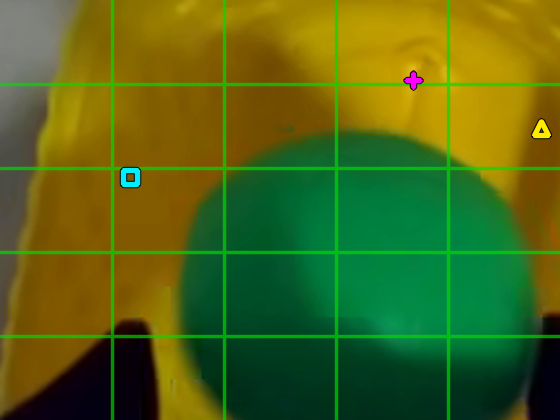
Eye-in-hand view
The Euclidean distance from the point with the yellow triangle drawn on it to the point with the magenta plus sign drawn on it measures 2.2 in.
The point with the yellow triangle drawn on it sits 11.2 in from the camera.
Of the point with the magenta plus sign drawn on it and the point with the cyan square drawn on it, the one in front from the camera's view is the point with the cyan square drawn on it.
